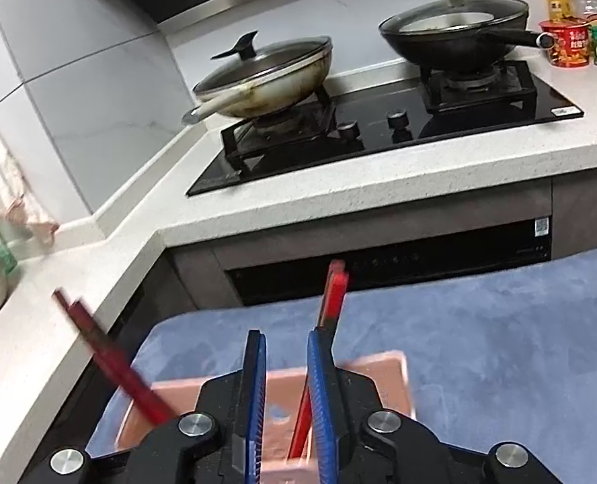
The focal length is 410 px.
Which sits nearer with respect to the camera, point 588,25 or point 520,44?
point 520,44

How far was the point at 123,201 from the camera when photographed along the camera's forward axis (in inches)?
32.73

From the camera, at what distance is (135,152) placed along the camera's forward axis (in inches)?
35.96

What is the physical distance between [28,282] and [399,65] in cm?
103.9

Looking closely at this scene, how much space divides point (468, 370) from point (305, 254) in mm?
401

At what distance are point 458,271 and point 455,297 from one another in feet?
0.873

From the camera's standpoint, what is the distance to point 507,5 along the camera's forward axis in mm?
660

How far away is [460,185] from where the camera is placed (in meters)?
0.577

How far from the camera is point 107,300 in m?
0.586

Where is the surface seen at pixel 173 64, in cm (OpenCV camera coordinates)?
(-36.6, -52.9, 111.9)

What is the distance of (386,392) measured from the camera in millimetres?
240

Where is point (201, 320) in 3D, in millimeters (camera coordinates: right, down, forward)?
(-133, 108, 556)

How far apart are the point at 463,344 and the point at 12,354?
0.637 m

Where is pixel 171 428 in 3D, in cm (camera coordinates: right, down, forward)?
(-2.5, 3.7, 7.4)

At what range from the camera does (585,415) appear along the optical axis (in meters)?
0.267

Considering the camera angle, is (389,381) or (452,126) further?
(452,126)

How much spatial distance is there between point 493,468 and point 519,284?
16.05 inches

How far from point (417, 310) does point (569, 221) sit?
1.198 feet

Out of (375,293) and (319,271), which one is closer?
(375,293)

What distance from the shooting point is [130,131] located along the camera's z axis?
2.966ft

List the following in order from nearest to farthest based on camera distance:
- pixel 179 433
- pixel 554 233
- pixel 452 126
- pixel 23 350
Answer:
pixel 179 433, pixel 23 350, pixel 554 233, pixel 452 126

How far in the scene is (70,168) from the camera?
2.341ft

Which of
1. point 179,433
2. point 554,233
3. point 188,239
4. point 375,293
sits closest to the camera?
point 179,433
